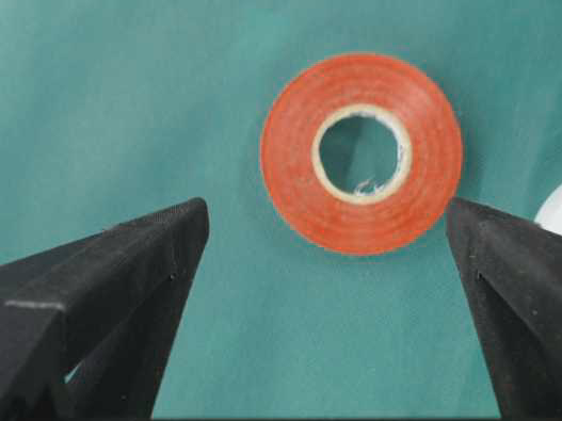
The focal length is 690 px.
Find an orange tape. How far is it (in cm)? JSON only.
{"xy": [368, 85], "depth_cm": 24.3}
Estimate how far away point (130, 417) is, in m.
0.114
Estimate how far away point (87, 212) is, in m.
0.257
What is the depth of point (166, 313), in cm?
13.0
